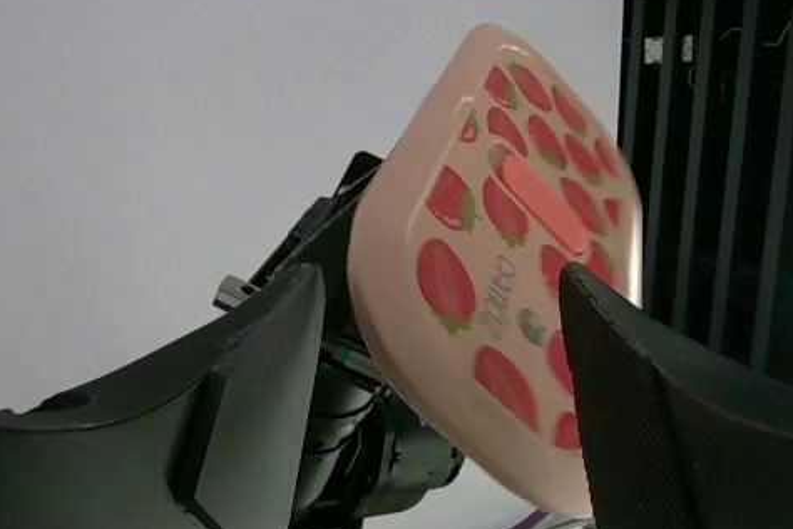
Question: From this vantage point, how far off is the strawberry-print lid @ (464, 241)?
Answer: About 16.9cm from the camera.

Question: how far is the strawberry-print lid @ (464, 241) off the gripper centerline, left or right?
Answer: I'd say 0.8cm to the right.

